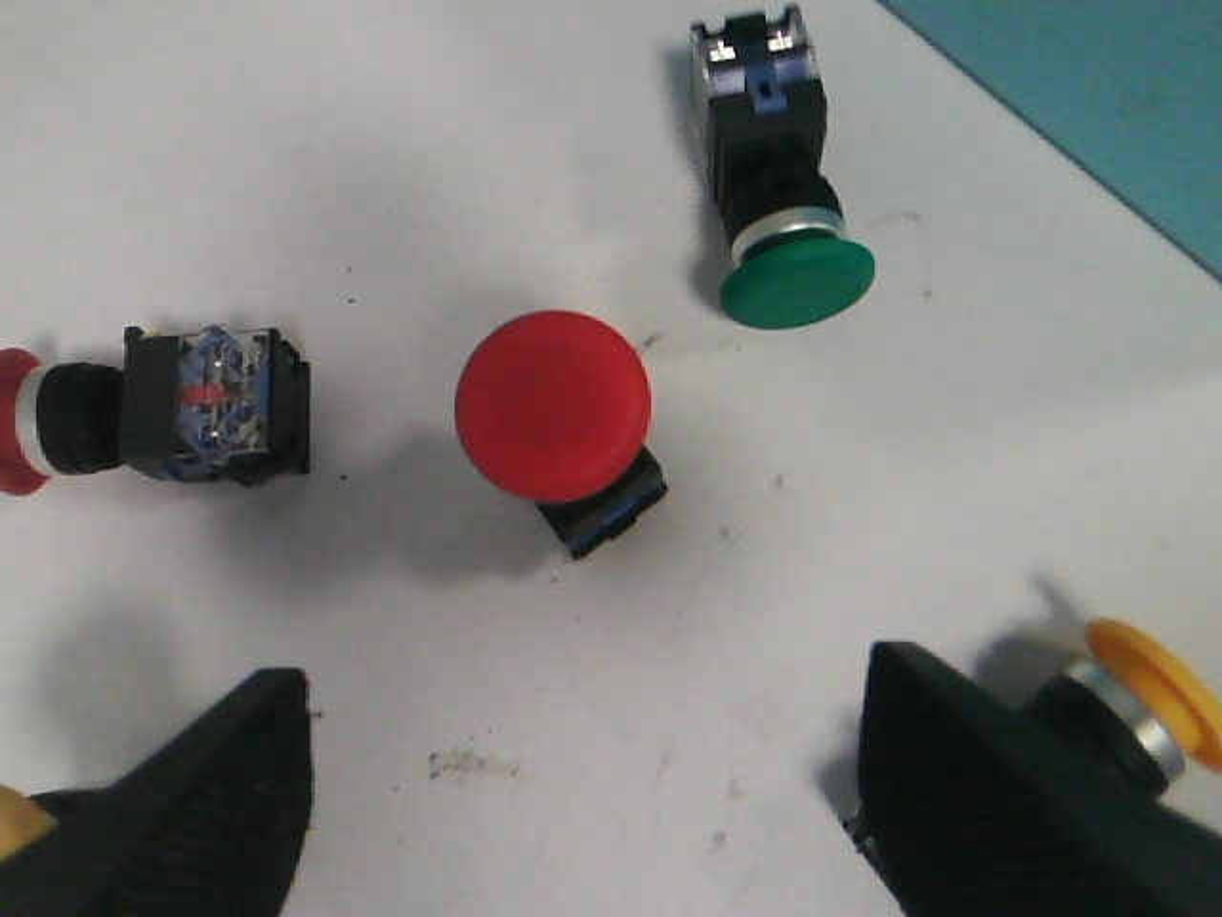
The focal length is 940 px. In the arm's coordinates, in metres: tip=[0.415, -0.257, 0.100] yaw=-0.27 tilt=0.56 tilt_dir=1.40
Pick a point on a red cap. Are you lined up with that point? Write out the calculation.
Red cap: pixel (554, 390)
Spot straight below the gripper: (624, 648)
Error right in the picture ~ -0.013 m
Error up in the picture ~ 0.050 m
Picture right, in the arm's axes = (cos(yaw), sin(yaw)) = (cos(-0.27), sin(-0.27)) = (0.964, -0.267)
Picture up, in the arm's axes = (-sin(yaw), cos(yaw)) = (0.267, 0.964)
Move = error right * picture right + error up * picture up = -0.013 * (0.964, -0.267) + 0.050 * (0.267, 0.964) = (0.001, 0.052) m
New position = tip + move = (0.415, -0.257) + (0.001, 0.052) = (0.416, -0.205) m
Length of the move = sqrt(0.001**2 + 0.052**2) = 0.052 m
Lined up (within 0.02 m)? 0.052 >= 0.02, so no
